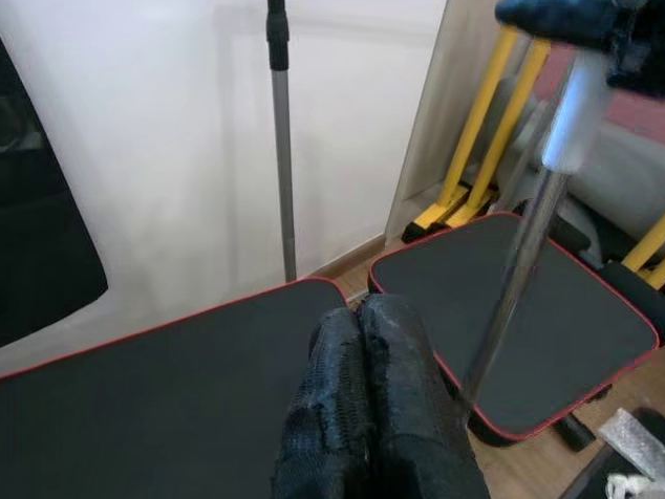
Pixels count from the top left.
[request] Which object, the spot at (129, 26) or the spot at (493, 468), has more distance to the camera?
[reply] the spot at (493, 468)
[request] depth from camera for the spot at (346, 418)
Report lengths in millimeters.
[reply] 63 millimeters
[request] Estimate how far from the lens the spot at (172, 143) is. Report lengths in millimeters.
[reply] 608 millimeters
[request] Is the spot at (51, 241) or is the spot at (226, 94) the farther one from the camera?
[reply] the spot at (226, 94)
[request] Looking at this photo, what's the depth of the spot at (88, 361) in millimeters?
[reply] 444 millimeters
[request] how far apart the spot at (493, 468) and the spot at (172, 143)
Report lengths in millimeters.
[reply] 878 millimeters
